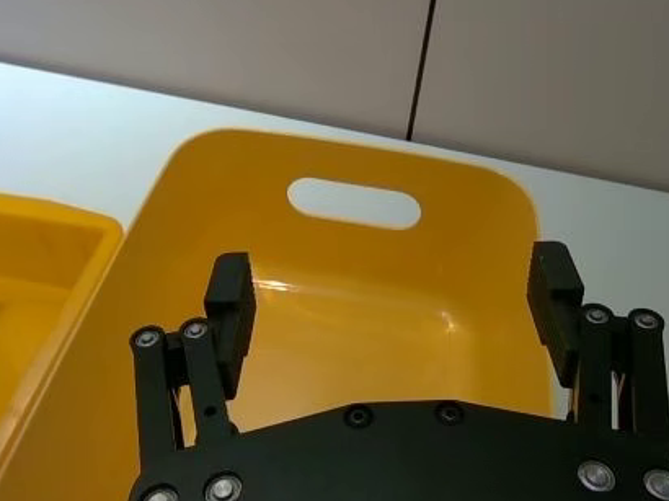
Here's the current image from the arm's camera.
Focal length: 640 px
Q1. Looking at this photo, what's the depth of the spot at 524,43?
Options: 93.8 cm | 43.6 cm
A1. 43.6 cm

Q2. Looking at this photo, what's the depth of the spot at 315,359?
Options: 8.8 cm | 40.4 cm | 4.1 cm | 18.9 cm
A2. 40.4 cm

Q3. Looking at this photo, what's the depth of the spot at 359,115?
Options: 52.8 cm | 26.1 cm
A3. 52.8 cm

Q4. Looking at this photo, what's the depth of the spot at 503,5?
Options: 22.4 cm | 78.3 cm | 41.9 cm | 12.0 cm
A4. 41.9 cm

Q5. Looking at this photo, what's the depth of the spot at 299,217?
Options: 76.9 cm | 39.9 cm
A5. 39.9 cm

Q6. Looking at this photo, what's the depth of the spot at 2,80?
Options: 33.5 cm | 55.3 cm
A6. 55.3 cm

